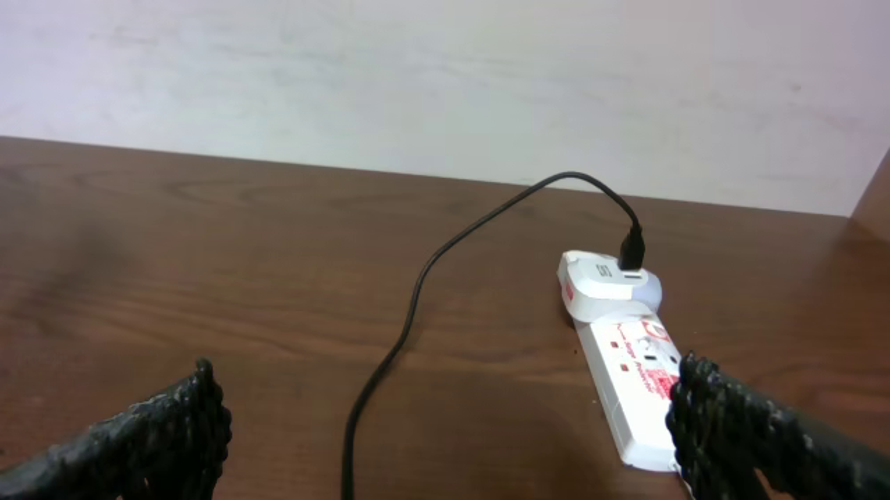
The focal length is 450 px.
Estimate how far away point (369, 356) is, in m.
0.326
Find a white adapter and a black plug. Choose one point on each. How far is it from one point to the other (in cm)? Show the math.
White adapter: pixel (609, 296), depth: about 33.1 cm
Black plug: pixel (632, 254), depth: about 34.3 cm
Gap in the image plane: about 3.7 cm
Depth gap = 34.3 - 33.1 = 1.2 cm
Straight-line distance = sqrt(gap in the image plane^2 + depth gap^2) = sqrt(3.7^2 + 1.2^2) = 3.9 cm
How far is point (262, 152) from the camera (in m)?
0.604
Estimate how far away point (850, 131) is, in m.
0.568
